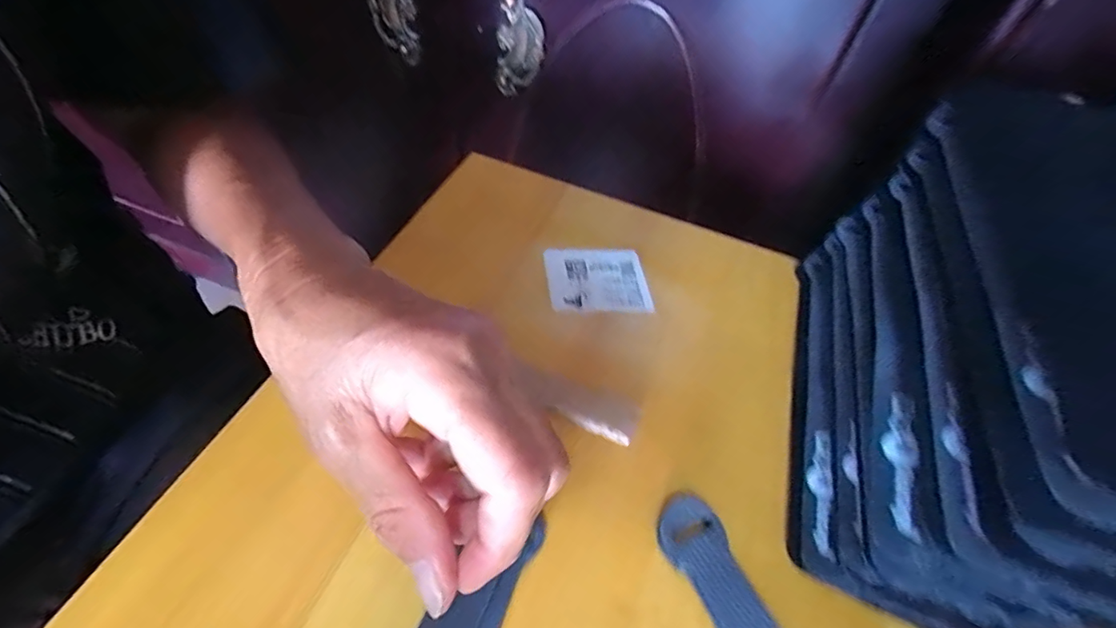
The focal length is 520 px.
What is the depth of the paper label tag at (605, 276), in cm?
30.9
